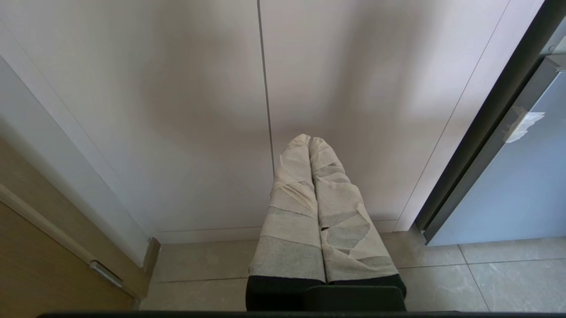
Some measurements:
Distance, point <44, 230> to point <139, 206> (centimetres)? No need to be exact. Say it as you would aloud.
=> thirty centimetres
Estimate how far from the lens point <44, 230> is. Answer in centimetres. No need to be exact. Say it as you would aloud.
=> sixty-two centimetres
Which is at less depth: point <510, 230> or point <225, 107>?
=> point <225, 107>
